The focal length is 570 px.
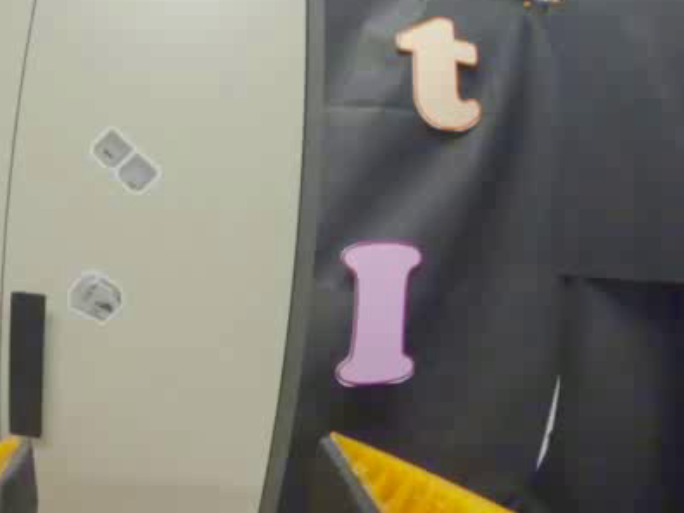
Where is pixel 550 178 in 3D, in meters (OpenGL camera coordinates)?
(0.474, 0.183, -1.166)

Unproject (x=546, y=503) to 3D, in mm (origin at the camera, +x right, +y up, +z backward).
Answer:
(546, -657, -1167)

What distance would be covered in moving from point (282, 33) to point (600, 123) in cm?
88.9

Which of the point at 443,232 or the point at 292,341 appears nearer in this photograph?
the point at 292,341

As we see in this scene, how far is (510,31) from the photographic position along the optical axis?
3.708 feet

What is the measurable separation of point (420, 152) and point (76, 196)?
77.1cm

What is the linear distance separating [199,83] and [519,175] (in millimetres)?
868

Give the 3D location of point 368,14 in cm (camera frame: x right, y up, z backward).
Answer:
(8.7, 55.9, -105.9)

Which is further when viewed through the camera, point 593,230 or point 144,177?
point 593,230

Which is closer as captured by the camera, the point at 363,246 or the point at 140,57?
the point at 140,57

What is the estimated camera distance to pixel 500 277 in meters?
1.132

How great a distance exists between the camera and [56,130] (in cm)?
40.9

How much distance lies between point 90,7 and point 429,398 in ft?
3.211

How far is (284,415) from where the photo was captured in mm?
466

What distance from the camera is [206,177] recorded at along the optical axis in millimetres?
443

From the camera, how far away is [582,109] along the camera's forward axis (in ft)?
3.689

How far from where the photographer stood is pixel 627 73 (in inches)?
39.63

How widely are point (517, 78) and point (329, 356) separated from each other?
778 mm

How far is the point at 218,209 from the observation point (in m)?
0.446

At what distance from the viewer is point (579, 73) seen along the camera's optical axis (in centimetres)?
112.4

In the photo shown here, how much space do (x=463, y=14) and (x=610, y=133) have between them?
1.398ft
